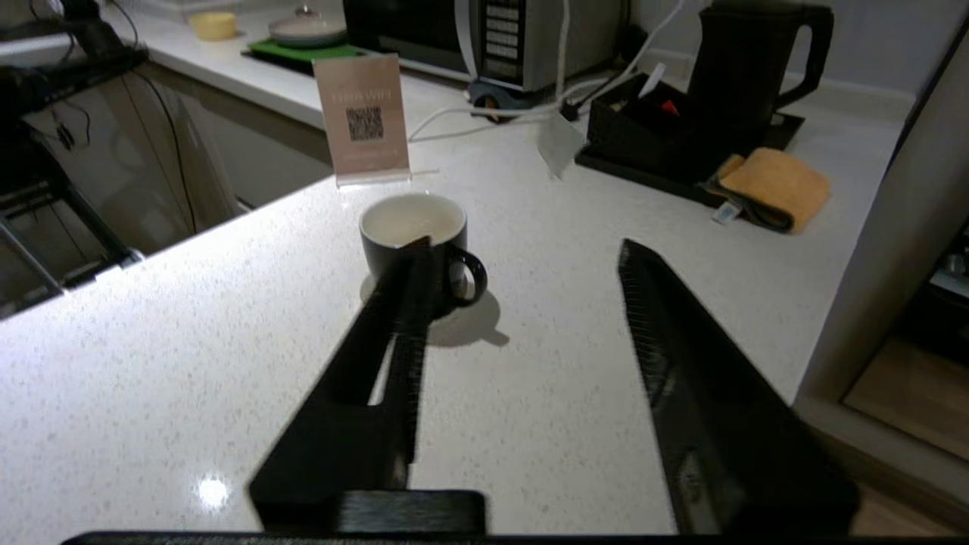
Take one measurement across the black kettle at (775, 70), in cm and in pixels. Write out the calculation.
Real size: about 18.7 cm
Edge pixels: (697, 59), (820, 77)
Apparent size = sqrt((820 - 697)^2 + (77 - 59)^2) = 124 px
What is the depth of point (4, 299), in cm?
129.7
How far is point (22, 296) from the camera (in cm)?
132.4
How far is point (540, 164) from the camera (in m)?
0.701
